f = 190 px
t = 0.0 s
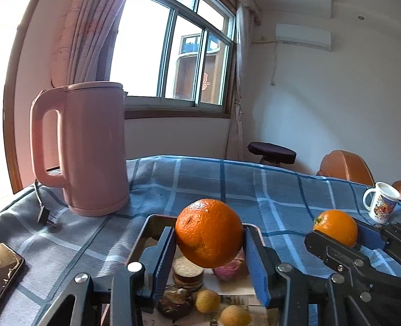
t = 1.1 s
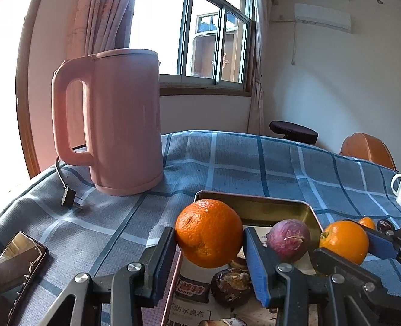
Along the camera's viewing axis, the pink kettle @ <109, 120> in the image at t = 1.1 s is 24 centimeters out.
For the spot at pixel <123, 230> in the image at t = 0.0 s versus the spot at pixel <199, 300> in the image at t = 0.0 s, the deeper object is the spot at pixel <123, 230> in the image at t = 0.0 s.
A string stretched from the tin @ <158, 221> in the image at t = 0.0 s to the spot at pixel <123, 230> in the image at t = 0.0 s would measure 7 centimeters.
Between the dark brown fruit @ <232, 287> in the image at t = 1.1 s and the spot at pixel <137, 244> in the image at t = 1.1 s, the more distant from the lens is the spot at pixel <137, 244> in the image at t = 1.1 s.
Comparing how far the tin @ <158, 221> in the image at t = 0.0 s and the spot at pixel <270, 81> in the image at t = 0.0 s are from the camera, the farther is the spot at pixel <270, 81> in the image at t = 0.0 s.
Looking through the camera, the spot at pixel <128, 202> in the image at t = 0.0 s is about 34 centimeters away.
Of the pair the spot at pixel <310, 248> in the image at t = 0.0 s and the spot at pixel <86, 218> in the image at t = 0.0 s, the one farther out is the spot at pixel <86, 218> in the image at t = 0.0 s.
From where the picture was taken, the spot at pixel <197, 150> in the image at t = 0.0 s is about 199 centimeters away.
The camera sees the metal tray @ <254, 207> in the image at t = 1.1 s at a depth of 22 centimeters.
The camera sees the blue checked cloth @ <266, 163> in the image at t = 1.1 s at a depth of 37 centimeters.
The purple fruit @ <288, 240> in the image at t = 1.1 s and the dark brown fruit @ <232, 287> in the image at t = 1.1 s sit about 7 centimeters from each other.
